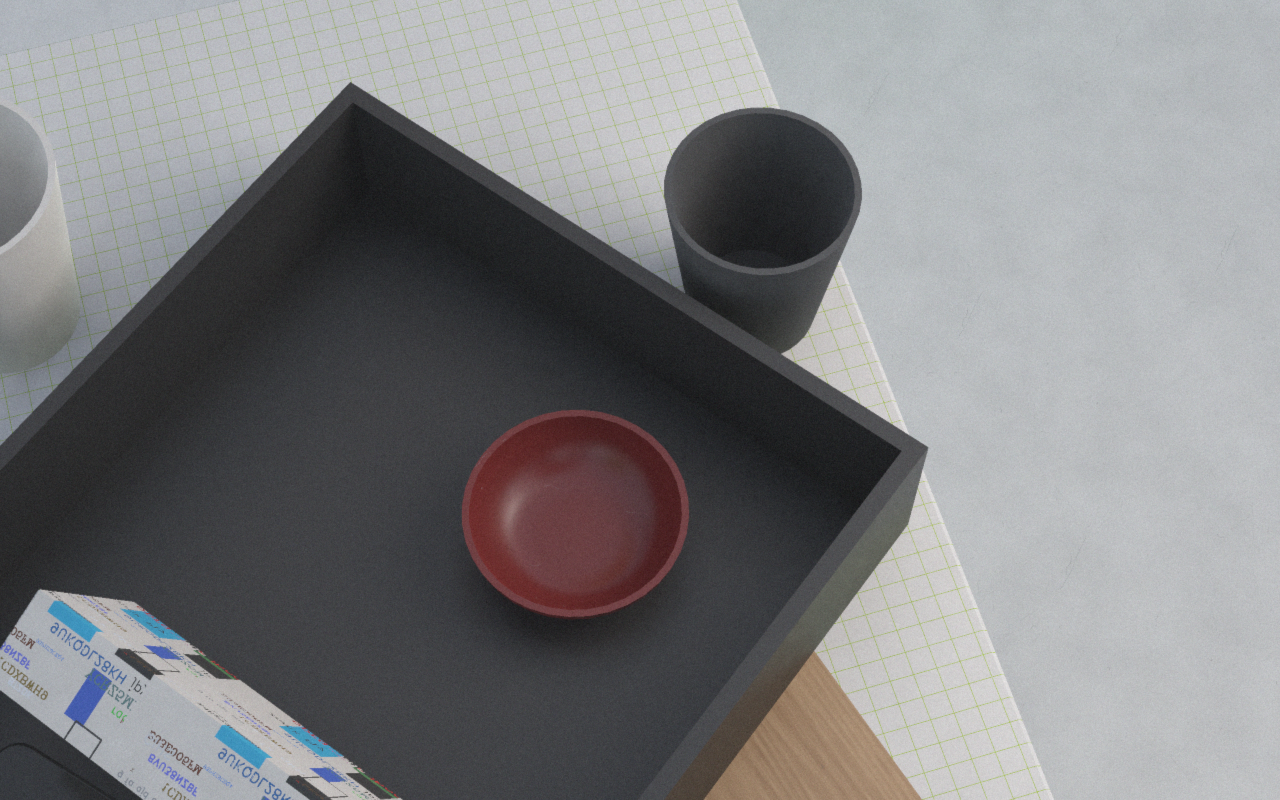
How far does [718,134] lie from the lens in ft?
3.165

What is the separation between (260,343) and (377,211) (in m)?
0.085

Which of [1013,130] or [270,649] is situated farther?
[1013,130]

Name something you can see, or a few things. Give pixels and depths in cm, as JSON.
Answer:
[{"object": "cup", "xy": [761, 218], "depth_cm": 101.7}]

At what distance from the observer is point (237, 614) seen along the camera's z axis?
952 mm

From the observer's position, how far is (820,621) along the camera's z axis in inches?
36.25

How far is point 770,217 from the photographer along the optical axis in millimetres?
1015

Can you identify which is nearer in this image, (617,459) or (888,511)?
(888,511)

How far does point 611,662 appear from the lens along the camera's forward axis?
3.094 ft

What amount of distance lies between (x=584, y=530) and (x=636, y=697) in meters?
0.077

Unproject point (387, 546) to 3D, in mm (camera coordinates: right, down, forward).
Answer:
(-108, 62, 967)

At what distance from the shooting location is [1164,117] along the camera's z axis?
2.059m

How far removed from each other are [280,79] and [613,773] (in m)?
0.380

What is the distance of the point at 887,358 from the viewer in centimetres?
194.3

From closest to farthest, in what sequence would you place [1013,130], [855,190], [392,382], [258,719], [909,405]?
[258,719]
[855,190]
[392,382]
[909,405]
[1013,130]

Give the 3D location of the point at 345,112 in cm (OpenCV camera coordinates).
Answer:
(-12.8, -12.5, 98.5)

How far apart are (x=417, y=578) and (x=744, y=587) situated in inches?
5.45

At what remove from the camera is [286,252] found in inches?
39.80
